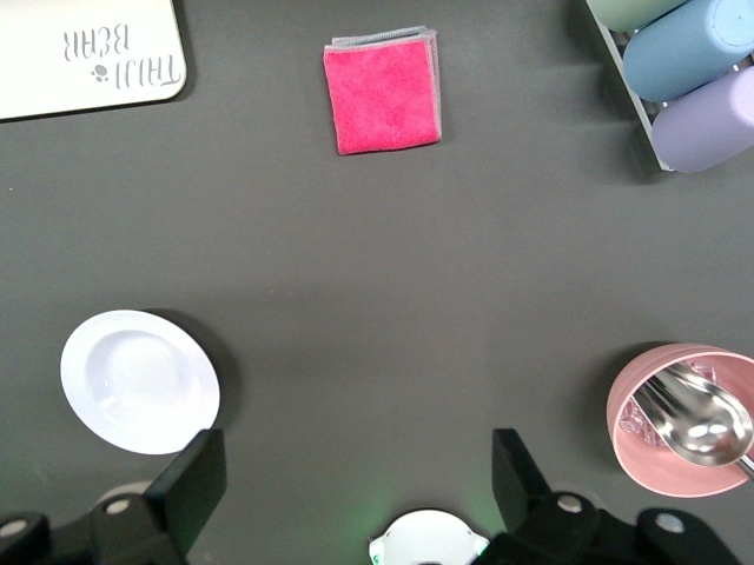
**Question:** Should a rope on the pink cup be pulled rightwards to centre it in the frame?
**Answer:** no

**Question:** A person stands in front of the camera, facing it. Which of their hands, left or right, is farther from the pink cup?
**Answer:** right

